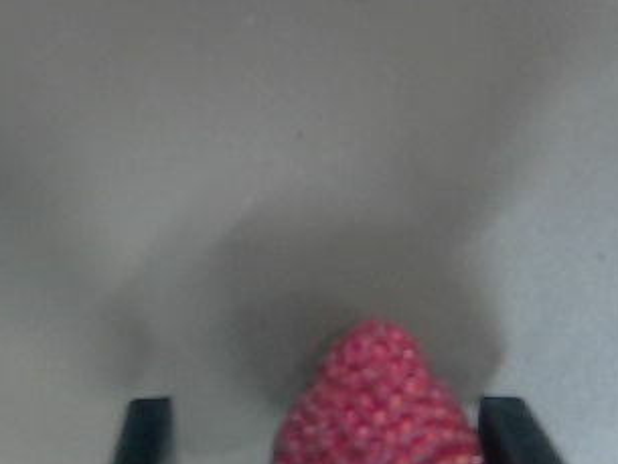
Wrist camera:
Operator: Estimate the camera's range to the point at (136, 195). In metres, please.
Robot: About 0.134 m.
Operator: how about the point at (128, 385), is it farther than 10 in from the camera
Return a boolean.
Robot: False
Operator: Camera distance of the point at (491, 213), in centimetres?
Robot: About 13.6 cm.
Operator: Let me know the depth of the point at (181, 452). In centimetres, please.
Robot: About 16.4 cm.
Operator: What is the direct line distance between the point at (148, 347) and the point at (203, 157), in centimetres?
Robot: About 3.7 cm.
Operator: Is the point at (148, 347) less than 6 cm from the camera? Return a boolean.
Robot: False
